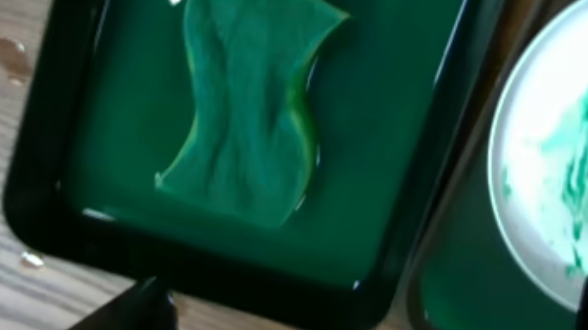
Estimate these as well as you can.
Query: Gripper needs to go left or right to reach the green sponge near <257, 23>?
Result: Left
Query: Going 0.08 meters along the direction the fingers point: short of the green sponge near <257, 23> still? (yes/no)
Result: Yes
